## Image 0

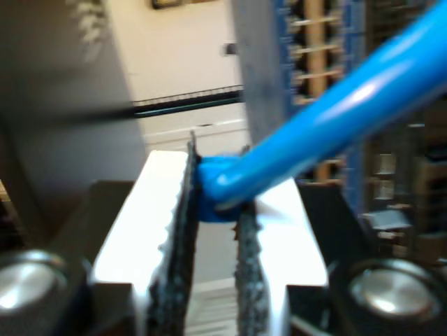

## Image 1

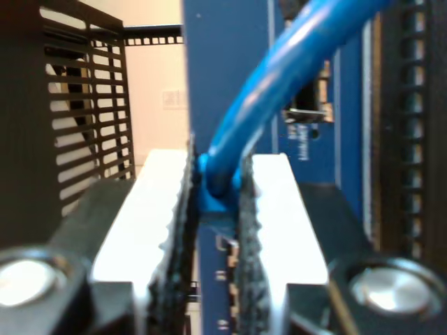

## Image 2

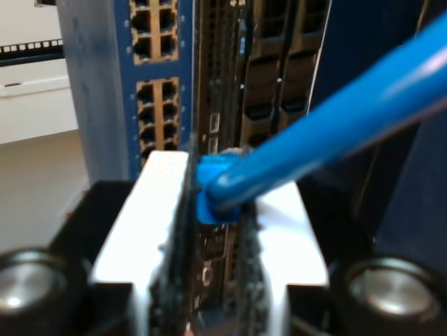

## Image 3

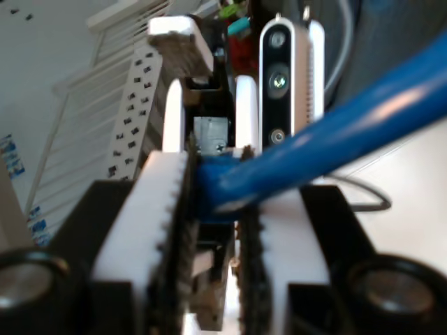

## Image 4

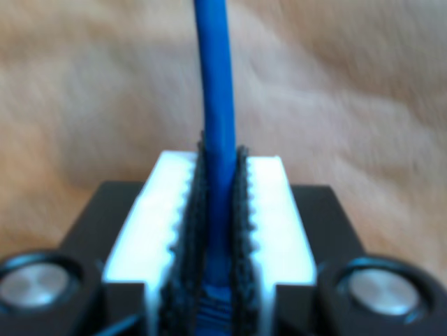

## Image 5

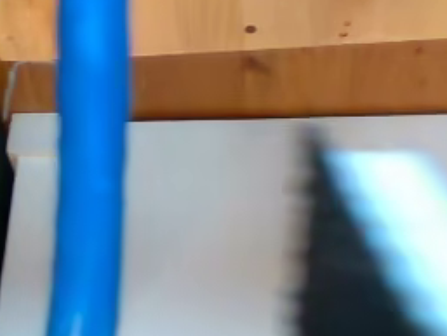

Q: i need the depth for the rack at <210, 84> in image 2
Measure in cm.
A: 26.8 cm
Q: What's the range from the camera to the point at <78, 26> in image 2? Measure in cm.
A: 33.9 cm
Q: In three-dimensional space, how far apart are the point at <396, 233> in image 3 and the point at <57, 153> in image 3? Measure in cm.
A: 381.5 cm
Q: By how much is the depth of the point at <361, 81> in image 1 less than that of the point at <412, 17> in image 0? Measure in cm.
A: 10.6 cm
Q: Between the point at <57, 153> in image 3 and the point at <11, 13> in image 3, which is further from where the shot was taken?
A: the point at <11, 13> in image 3
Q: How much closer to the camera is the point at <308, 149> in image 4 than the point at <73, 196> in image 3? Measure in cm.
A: 411.7 cm
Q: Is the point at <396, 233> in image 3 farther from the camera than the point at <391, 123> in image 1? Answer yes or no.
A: yes
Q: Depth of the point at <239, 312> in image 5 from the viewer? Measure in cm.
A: 180.7 cm
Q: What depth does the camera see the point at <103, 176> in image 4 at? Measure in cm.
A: 15.0 cm
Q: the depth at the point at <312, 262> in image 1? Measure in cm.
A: 6.9 cm
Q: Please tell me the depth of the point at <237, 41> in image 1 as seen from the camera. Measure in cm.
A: 11.3 cm
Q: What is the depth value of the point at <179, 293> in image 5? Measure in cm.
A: 184.7 cm
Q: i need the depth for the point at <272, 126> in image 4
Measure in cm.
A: 14.0 cm
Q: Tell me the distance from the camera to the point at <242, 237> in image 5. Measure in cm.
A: 190.1 cm
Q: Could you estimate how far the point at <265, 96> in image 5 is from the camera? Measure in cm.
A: 203.4 cm
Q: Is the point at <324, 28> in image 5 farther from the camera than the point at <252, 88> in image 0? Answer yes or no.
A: yes
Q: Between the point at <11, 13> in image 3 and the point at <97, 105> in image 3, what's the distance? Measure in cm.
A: 184.7 cm
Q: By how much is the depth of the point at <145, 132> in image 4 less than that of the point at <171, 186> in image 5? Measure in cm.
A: 184.5 cm
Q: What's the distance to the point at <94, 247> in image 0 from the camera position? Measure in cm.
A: 7.3 cm
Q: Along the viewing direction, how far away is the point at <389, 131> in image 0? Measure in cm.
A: 25.4 cm
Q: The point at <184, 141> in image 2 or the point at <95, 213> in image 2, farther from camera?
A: the point at <184, 141> in image 2
